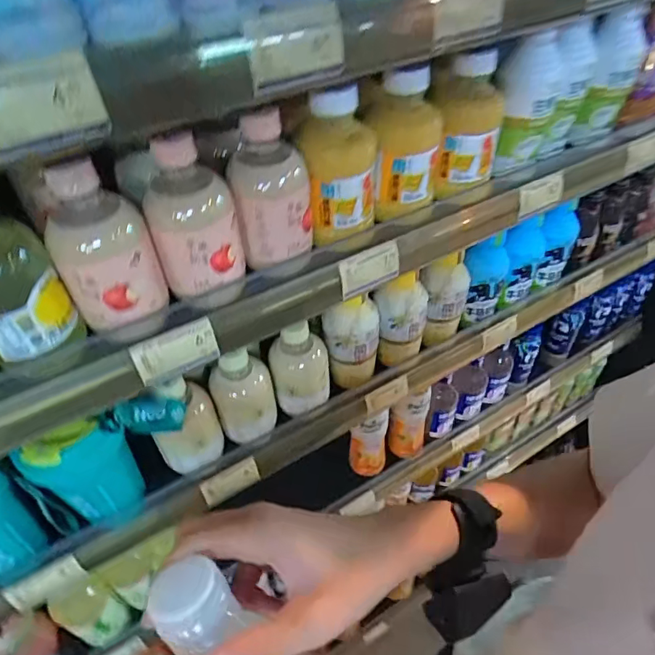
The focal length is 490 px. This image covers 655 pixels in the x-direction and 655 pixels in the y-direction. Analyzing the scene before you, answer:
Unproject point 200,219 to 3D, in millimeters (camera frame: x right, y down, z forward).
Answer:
(-98, -84, 380)

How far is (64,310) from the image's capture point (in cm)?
35.4

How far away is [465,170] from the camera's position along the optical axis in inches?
19.81

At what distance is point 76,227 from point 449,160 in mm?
350

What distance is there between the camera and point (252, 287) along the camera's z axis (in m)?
0.425

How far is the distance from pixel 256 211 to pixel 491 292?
370 mm

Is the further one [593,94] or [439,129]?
[593,94]

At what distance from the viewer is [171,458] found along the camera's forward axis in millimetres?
527

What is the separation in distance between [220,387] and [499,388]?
572 mm

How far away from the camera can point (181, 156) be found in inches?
13.77

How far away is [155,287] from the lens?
0.381 meters

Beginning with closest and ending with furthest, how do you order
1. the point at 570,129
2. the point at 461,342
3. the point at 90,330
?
the point at 90,330, the point at 570,129, the point at 461,342

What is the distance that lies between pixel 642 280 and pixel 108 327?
0.978 m

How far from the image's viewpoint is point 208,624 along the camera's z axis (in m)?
0.259

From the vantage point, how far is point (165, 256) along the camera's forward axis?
38.2 centimetres

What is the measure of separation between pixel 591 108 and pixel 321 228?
0.360m

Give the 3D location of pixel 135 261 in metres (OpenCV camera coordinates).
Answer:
(-0.139, -0.048, 0.354)

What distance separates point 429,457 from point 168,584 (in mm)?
667

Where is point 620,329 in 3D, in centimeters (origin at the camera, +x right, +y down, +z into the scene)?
(60.0, 0.3, 99.9)

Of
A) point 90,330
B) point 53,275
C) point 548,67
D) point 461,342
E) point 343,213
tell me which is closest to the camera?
point 53,275

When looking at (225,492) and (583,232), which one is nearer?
(225,492)

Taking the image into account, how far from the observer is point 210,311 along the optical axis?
1.349ft

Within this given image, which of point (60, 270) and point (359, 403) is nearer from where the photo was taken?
point (60, 270)
